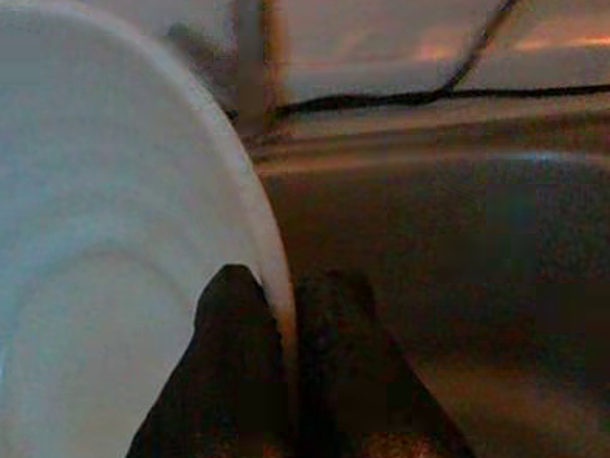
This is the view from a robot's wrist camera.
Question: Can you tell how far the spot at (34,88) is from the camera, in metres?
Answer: 0.129

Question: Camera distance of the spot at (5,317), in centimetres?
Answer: 15.1

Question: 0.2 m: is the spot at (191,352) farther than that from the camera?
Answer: Nope

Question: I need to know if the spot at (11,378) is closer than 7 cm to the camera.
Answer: Nope

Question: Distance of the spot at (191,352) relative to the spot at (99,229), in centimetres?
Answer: 7.7

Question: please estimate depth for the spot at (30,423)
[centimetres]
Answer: 14.4

